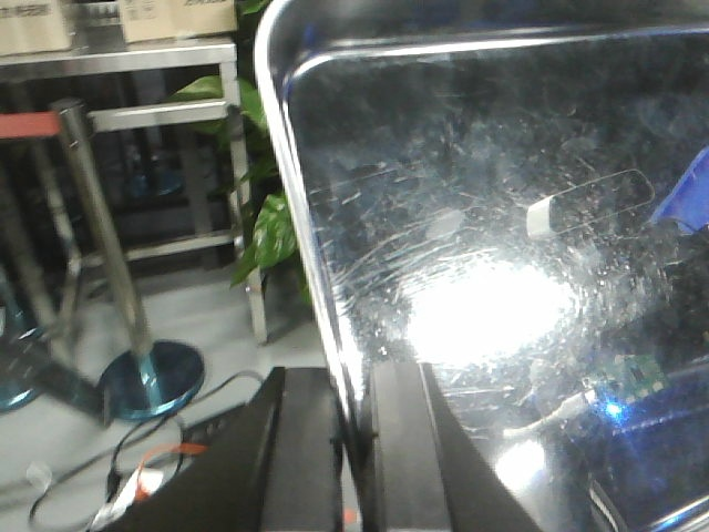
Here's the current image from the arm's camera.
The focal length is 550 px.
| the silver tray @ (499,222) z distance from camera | 18 cm |
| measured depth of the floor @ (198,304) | 176 cm |
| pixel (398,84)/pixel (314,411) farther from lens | Pixel (398,84) |
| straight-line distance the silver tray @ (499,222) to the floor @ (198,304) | 167 cm |
